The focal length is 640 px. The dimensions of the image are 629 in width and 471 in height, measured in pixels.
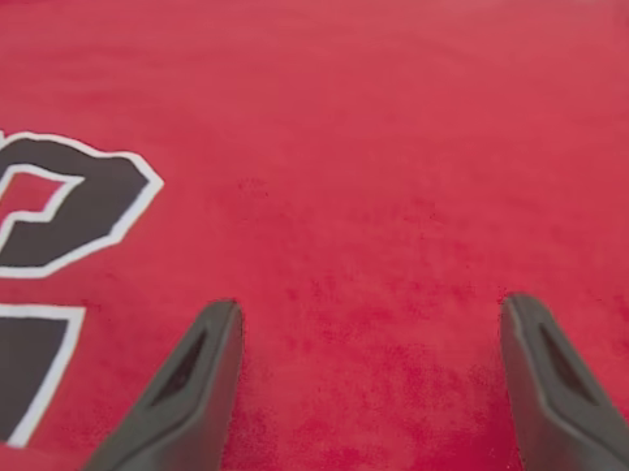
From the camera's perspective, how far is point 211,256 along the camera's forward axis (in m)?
0.143

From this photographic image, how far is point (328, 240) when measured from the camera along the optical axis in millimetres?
145

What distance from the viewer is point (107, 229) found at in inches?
5.88

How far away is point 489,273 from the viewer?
0.133 meters
